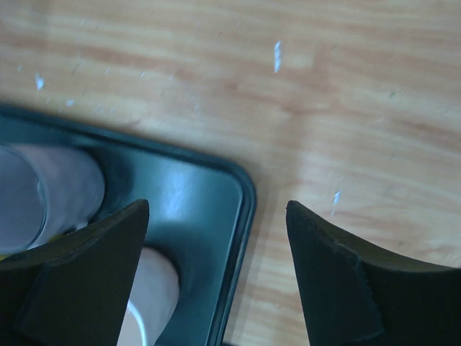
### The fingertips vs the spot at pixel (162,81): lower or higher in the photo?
Lower

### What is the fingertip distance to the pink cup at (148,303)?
Approx. 0.125m

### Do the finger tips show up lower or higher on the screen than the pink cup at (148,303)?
Higher

